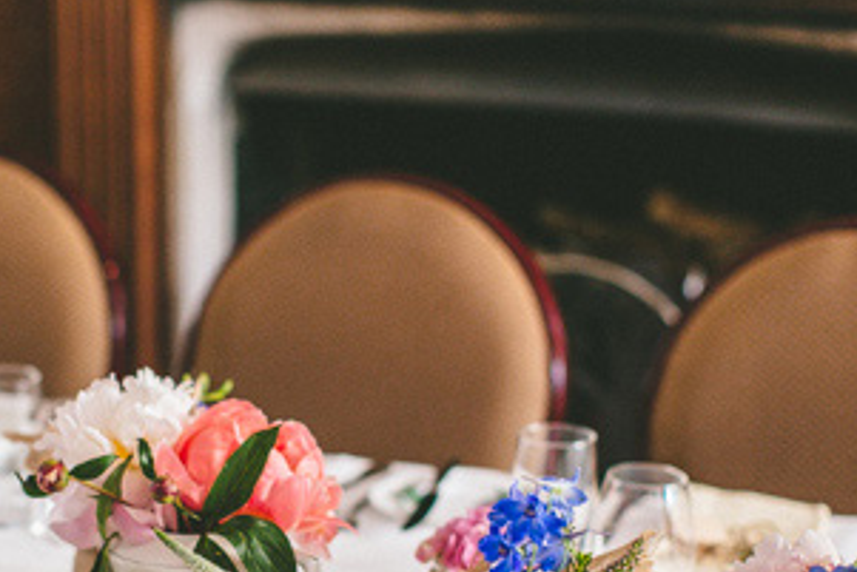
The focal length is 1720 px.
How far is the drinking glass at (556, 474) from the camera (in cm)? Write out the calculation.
Opposite edges: (573, 425), (573, 530)
True size ≈ 8.8 cm
Size in pixels = 530 − 425 = 105 px
Distance from the camera = focal length × true size ÷ size in pixels = 1720 × 8.8 ÷ 105 = 144.2 cm
